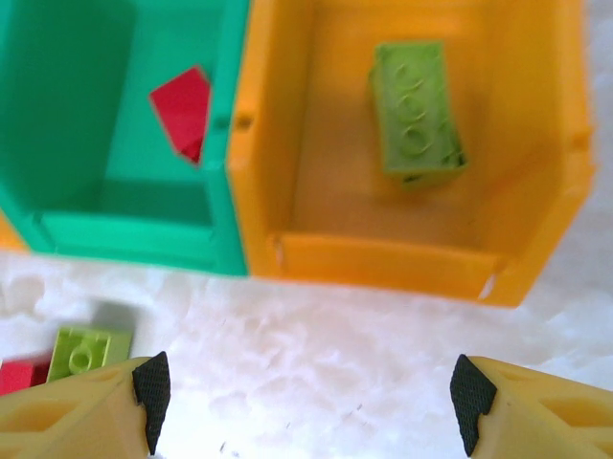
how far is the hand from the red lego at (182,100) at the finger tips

Around 6.3 inches

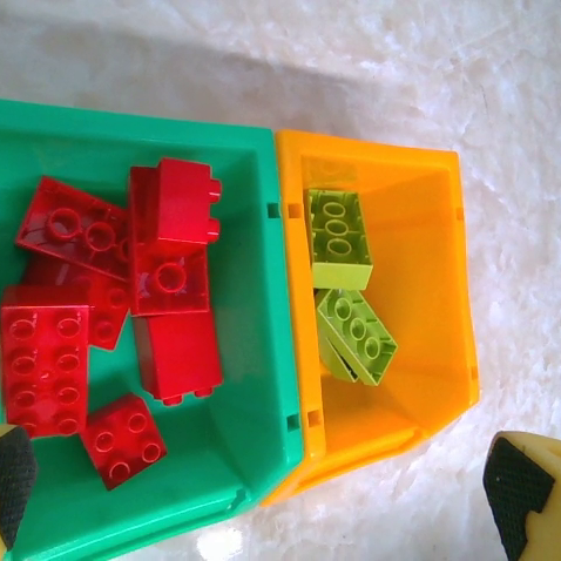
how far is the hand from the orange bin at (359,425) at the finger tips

Around 8.0 inches

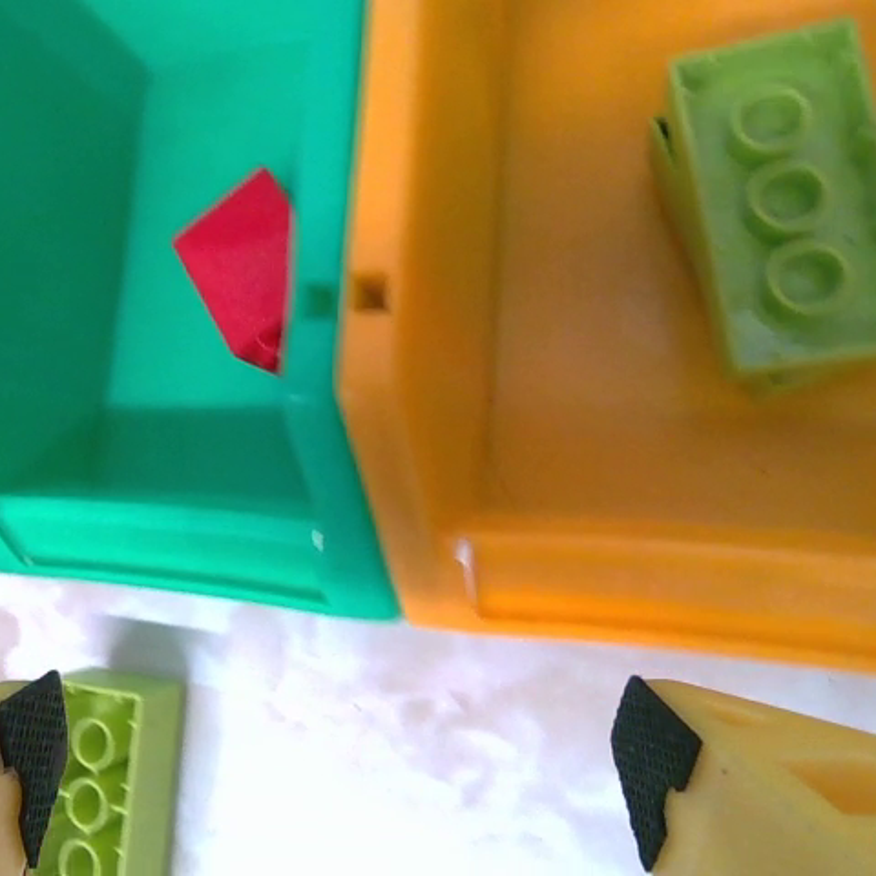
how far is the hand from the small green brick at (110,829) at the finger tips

Around 5.3 inches

